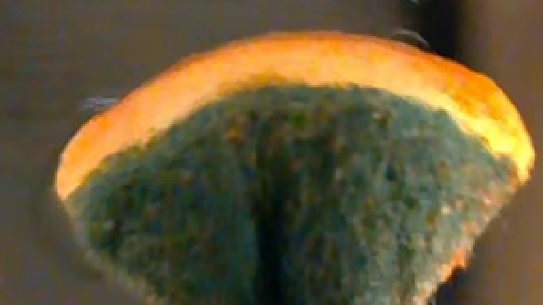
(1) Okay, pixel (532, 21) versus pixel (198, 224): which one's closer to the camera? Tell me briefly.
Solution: Comparing how far pixel (532, 21) and pixel (198, 224) are from the camera, the nearer is pixel (198, 224).
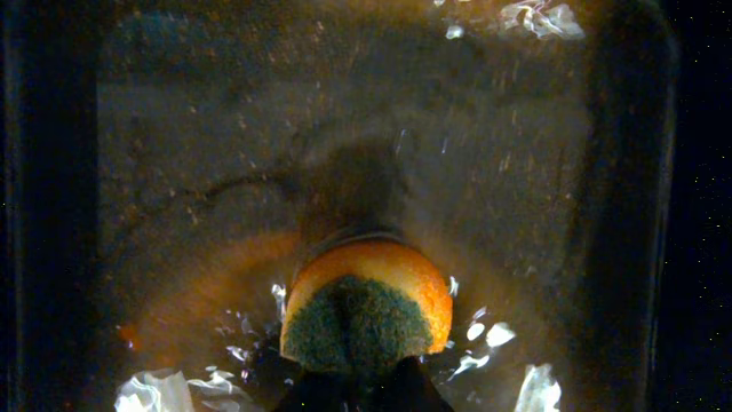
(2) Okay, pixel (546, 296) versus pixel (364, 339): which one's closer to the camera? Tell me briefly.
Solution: Comparing how far pixel (546, 296) and pixel (364, 339) are from the camera, the nearer is pixel (364, 339).
